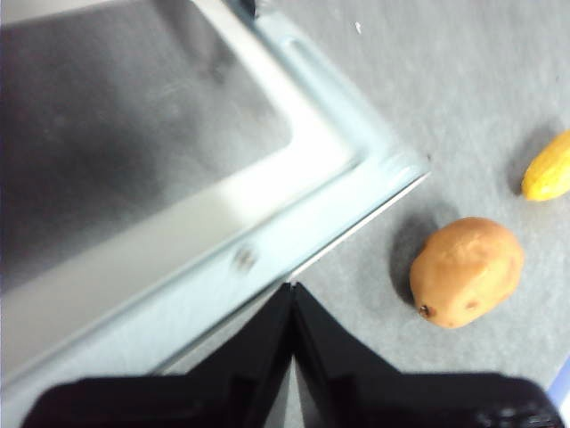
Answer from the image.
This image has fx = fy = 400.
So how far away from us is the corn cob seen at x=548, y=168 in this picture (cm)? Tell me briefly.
The estimated depth of the corn cob seen at x=548, y=168 from the camera is 36.4 centimetres.
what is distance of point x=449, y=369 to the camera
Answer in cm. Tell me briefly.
Seen from the camera, point x=449, y=369 lies at a depth of 31.5 centimetres.
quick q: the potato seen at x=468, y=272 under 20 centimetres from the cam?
No.
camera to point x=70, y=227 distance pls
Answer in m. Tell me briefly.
Along the camera's viewing axis, point x=70, y=227 is 0.193 metres out.
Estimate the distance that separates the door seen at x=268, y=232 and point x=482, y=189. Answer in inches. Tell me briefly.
The distance from the door seen at x=268, y=232 to point x=482, y=189 is 8.5 inches.
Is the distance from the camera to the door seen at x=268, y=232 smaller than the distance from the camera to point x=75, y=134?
No.
